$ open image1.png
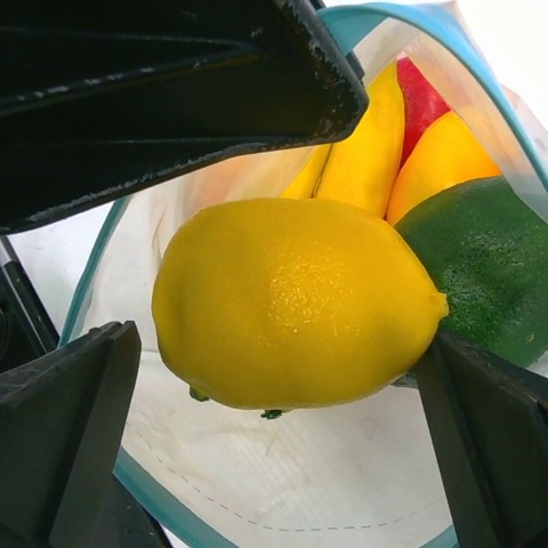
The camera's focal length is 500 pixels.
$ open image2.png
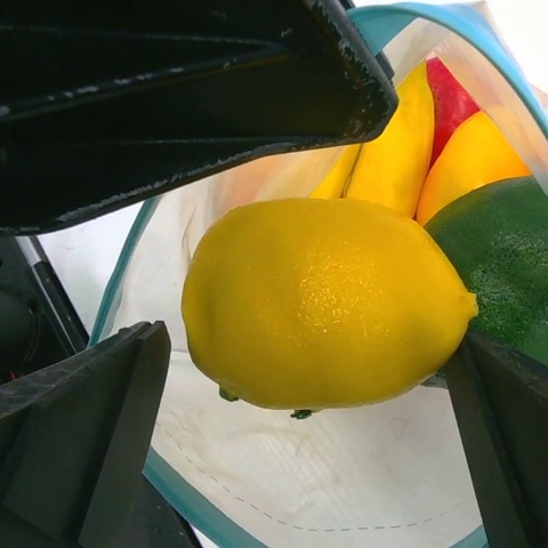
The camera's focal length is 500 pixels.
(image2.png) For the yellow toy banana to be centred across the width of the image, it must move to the left.
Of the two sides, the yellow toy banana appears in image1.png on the right.
